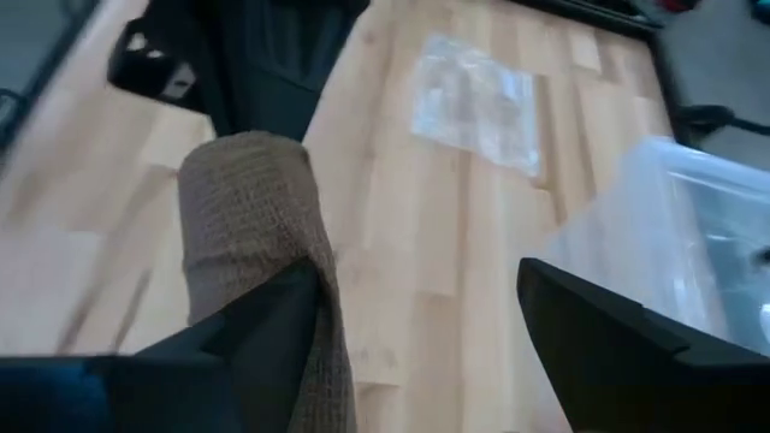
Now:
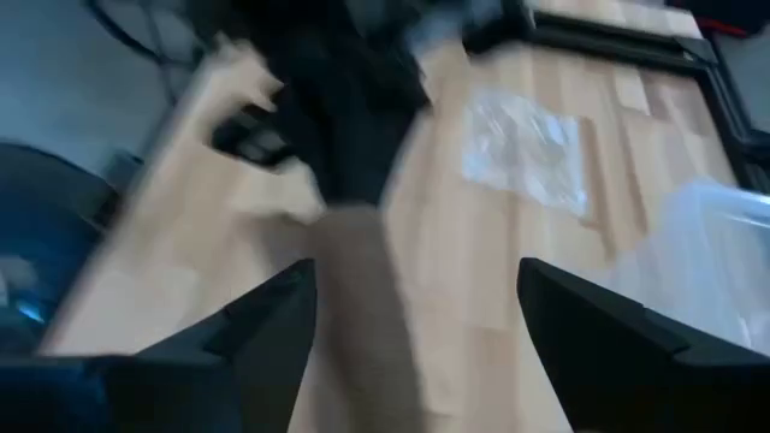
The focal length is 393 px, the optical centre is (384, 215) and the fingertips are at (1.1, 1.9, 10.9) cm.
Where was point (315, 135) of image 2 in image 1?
[204, 39]
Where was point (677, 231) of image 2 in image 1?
[632, 192]
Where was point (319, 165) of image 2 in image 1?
[215, 87]
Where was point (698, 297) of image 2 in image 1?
[649, 261]
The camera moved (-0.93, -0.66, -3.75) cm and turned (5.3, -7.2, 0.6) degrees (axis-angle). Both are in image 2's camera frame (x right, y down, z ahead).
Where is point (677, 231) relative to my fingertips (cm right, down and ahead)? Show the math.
In image 1: (632, 192)
Lens distortion: small
Corrected for the turn = (632, 192) rotated by (-5.3, 7.2, -0.6) degrees = (707, 225)
Disparity in x = 707 - 677 = 30 px
Pixels from centre = 707 - 384 = 323 px
Depth = (focal length × move right - pixels from centre × move ahead) / disparity = (393 × (-0.93) - 323 × (-3.75)) / 30 = (-365.49 - (-1211.25)) / 30 = 845.76 / 30 = 28.2 cm
Right of the camera ≈ 21.3 cm
Down from the camera ≈ 1.2 cm
From the fingertips = (right, down, depth) - fingertips = (21.3, 1.2, 28.2) - (1.1, 1.9, 10.9) = (20.2, -0.7, 17.3) cm
Is that point where the fingertips would close? no
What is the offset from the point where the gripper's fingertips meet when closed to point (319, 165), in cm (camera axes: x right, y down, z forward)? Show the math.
In image 1: (215, 87)
Lens distortion: small
Corrected for the turn = (215, 87) rotated by (-5.3, 7.2, -0.6) degrees = (273, 132)
Disparity in x = 273 - 319 = -46 px
Pixels from centre = 273 - 384 = -111 px
Depth = (focal length × move right - pixels from centre × move ahead) / disparity = (393 × (-0.93) - (-111) × (-3.75)) / (-46) = (-365.49 - 416.25) / (-46) = -781.74 / (-46) = 17.0 cm
Right of the camera = (x - centre x) × depth / focal length = (319 - 384) × 17.0 / 393 = -2.8 cm
Down from the camera = (y - centre y) × depth / focal length = (165 - 215) × 17.0 / 393 = -2.2 cm
From the fingertips = (right, down, depth) - fingertips = (-2.8, -2.2, 17.0) - (1.1, 1.9, 10.9) = (-3.9, -4.1, 6.1) cm
Is that point where the fingertips would close? no
